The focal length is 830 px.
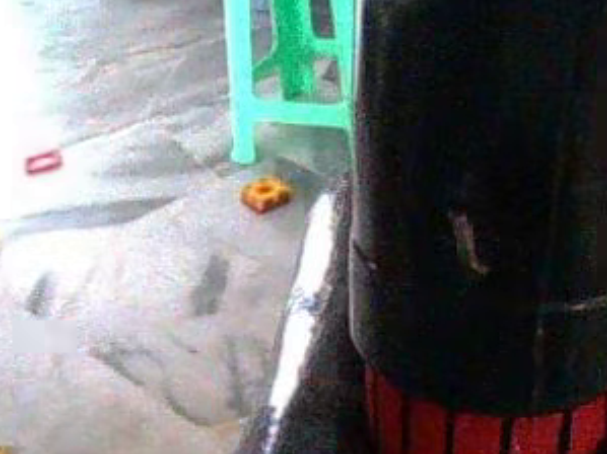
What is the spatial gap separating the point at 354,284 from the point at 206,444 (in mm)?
1013

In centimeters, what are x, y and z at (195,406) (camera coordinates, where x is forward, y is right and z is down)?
(108.7, -14.0, 23.6)

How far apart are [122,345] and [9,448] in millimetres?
210

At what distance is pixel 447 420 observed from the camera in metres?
0.06

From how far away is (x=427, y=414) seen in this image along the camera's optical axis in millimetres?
61

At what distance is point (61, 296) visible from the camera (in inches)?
51.80

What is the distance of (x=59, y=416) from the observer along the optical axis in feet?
3.62

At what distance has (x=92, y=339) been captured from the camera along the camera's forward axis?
1.23m

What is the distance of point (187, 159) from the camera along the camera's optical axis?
163.3 cm

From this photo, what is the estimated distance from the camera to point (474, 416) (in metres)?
0.06

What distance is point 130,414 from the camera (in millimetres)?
1091

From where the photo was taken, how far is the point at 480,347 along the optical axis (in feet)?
0.19

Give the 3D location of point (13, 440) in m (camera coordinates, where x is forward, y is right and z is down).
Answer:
(1.076, -0.367, 0.274)

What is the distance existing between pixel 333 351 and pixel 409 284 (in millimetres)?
18

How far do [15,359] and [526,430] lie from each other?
4.051ft

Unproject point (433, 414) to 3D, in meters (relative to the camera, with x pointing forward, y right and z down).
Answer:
(0.061, 0.010, 0.014)
